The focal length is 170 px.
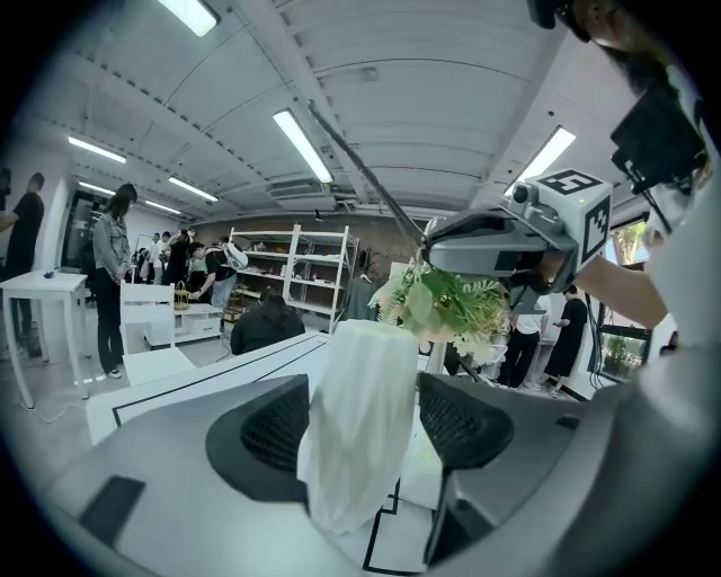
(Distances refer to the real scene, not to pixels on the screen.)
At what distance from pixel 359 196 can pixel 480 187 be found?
1987mm

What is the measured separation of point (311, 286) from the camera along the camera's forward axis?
3393 millimetres

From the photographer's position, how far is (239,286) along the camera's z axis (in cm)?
322.2

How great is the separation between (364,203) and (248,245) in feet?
9.711

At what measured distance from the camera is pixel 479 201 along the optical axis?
219.4 cm

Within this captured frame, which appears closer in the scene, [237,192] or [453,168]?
[453,168]

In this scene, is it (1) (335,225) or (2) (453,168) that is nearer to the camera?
(2) (453,168)

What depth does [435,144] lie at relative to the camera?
1.587m

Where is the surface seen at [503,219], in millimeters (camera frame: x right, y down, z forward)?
(142, -73, 135)

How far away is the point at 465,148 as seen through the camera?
1.482 m

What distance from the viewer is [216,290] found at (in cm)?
214.2

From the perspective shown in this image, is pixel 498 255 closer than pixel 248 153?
Yes

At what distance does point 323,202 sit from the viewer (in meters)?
2.998

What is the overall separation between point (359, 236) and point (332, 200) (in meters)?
0.854

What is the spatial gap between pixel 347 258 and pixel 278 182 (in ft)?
6.769

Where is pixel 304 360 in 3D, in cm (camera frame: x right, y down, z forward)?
(-17.7, 21.3, 49.3)

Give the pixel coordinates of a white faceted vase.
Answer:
[358, 434]

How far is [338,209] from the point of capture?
10.647 feet
